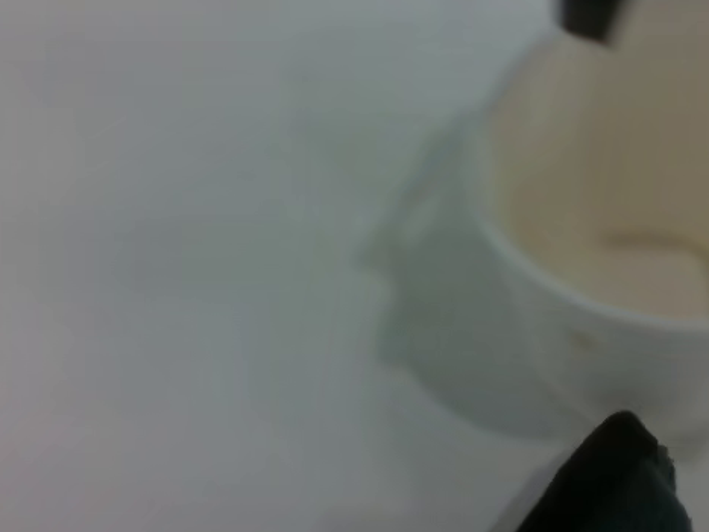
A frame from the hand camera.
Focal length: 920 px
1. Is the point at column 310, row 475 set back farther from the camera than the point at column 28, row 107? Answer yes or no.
No
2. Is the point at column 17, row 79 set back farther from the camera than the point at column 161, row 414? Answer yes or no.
Yes
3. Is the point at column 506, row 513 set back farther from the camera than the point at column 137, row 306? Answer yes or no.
No
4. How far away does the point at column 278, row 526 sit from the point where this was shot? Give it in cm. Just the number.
21.7
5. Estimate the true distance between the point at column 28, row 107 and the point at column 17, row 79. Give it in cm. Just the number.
1.3
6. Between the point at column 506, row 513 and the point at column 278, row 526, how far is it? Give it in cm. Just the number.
5.3
